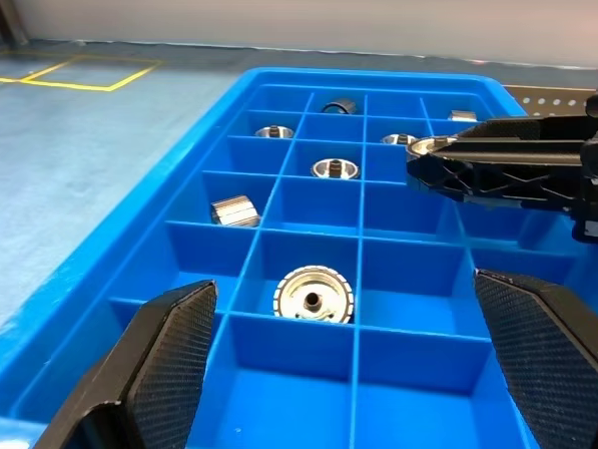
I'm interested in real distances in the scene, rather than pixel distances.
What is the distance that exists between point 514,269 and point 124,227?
18.0 cm

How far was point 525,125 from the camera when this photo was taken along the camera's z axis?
196 mm

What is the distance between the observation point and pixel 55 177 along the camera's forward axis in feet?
1.12

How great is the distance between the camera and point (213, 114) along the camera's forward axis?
273 mm

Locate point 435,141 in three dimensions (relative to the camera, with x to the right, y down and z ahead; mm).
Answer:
(68, -41, 196)

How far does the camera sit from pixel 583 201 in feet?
0.48

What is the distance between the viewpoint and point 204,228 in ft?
0.67

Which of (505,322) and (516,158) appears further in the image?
(516,158)

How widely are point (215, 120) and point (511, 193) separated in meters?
0.18

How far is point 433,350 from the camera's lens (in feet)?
0.51

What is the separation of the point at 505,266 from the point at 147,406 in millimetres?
174

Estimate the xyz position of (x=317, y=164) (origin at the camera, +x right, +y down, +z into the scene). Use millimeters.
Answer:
(12, -41, 274)

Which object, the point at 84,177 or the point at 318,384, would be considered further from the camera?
the point at 84,177

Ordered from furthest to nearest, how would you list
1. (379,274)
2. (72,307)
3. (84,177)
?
(84,177), (379,274), (72,307)

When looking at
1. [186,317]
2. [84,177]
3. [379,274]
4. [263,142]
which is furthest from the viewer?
[84,177]

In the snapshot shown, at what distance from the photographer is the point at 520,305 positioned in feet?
0.27

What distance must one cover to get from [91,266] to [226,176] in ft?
0.37

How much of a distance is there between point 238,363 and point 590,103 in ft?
0.60

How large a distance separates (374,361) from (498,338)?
0.08 meters

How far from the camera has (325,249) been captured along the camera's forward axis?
204 millimetres

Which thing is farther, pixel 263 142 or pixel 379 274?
pixel 263 142

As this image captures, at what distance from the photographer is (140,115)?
46.7 centimetres

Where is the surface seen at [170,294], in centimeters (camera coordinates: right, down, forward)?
(-2.9, 1.6, 9.0)
